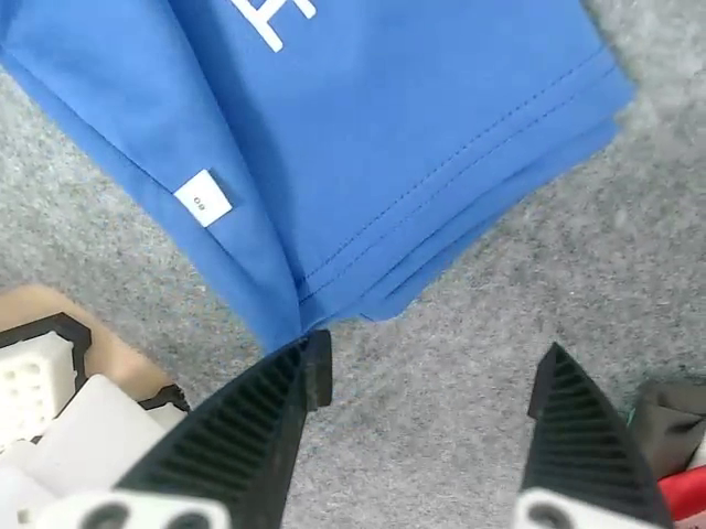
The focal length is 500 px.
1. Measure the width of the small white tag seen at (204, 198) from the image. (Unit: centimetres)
1.5 centimetres
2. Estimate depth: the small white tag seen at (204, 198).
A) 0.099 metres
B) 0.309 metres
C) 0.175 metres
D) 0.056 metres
C) 0.175 metres
